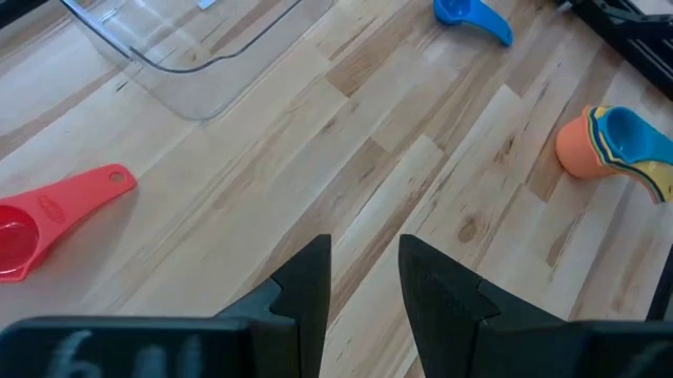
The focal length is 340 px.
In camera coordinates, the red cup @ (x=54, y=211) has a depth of two hundred sixty-five millimetres.
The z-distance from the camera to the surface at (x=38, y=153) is two hundred ninety-four millimetres.
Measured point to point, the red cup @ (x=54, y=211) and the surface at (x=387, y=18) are four hundred one millimetres apart.
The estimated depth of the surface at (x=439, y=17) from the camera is four hundred thirty-four millimetres.
